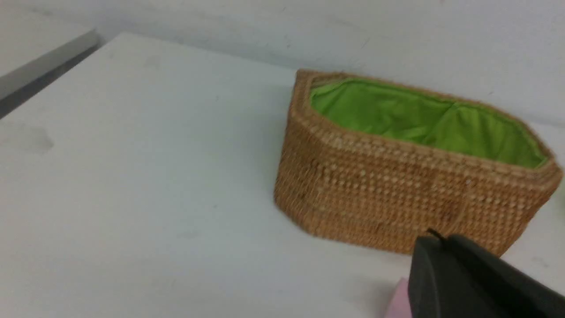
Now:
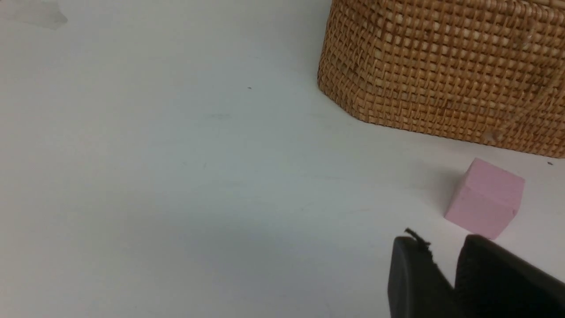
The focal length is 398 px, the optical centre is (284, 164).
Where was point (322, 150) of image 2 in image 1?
[275, 268]
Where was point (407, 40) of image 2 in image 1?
[341, 182]
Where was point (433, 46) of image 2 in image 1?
[362, 186]
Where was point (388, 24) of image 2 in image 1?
[326, 169]
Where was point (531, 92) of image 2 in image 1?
[445, 220]
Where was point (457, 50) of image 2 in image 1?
[381, 190]
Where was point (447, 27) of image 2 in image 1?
[371, 174]
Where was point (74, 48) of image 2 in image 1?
[64, 173]
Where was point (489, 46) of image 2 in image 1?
[406, 188]
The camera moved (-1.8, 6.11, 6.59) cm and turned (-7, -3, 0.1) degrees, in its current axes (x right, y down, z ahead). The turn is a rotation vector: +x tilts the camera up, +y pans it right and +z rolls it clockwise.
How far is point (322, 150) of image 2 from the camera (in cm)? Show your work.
Same point in image 1: (275, 268)
Lens distortion: small
With the camera's turn undone = (275, 268) rotated by (7, 3, -0.1) degrees = (296, 217)
Shift in y = 217 − 150 = 67 px
Pixels from centre = 217 − 164 = 53 px
Depth = (focal length × move down − pixels from centre × move ahead) / shift = (398 × 6.11 − 53 × 6.59) / 67 = (2431.78 − 349.27) / 67 = 2082.51 / 67 = 31.1 cm
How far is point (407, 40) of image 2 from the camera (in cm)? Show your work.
Same point in image 1: (341, 182)
Lens distortion: small
With the camera's turn undone = (341, 182) rotated by (7, 3, -0.1) degrees = (363, 133)
Shift in y = 133 − 40 = 93 px
Pixels from centre = 133 − 164 = -31 px
Depth = (focal length × move down − pixels from centre × move ahead) / shift = (398 × 6.11 − (-31) × 6.59) / 93 = (2431.78 − (-204.29)) / 93 = 2636.07 / 93 = 28.3 cm
